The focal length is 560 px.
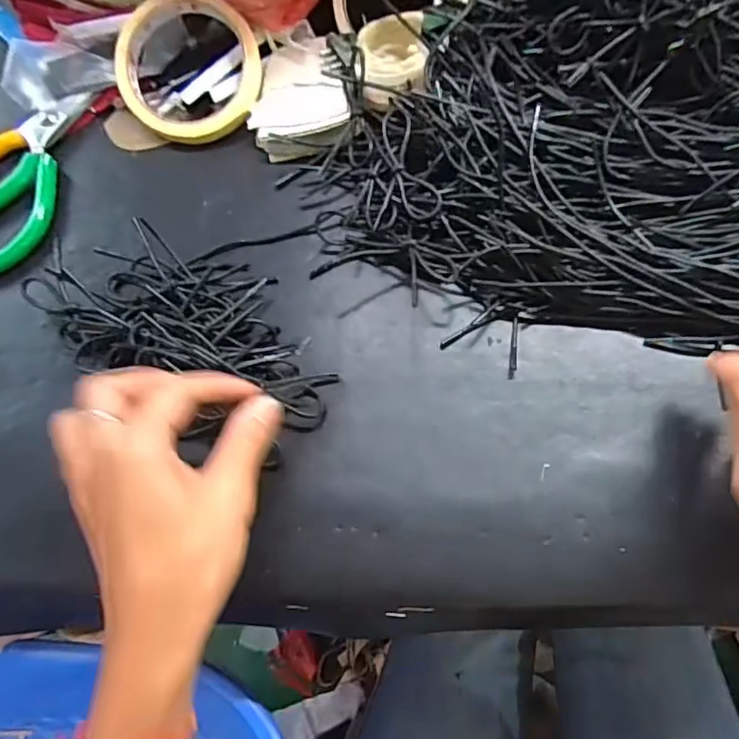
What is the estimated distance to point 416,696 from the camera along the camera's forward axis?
389mm

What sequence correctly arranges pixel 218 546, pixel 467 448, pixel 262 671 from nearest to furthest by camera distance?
pixel 218 546 < pixel 467 448 < pixel 262 671

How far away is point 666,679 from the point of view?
0.368 m

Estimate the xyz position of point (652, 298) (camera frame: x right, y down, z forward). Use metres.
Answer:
(0.167, -0.041, 0.315)

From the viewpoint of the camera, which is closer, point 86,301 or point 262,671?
point 86,301

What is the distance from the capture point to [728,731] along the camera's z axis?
1.134 ft

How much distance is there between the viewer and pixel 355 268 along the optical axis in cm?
36.6

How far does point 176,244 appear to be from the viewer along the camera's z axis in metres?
0.375

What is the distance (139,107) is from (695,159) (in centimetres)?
35.1

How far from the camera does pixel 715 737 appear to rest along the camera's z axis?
13.42 inches

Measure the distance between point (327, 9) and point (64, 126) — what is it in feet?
0.633

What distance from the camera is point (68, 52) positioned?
41.7 cm

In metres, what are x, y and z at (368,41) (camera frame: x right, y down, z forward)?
(0.004, -0.212, 0.394)

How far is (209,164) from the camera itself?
40.3cm

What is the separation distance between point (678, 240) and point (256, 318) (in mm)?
257

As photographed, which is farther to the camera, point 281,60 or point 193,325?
point 281,60

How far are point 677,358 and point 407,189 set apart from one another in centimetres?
19.3

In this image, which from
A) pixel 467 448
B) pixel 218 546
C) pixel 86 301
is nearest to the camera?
pixel 218 546

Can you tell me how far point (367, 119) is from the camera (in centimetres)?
38.2

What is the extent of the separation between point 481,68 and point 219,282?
0.206 m

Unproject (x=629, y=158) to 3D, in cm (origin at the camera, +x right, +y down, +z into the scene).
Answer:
(16.1, -12.7, 34.0)

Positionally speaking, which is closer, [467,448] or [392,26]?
[467,448]

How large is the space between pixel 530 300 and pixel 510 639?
0.277m
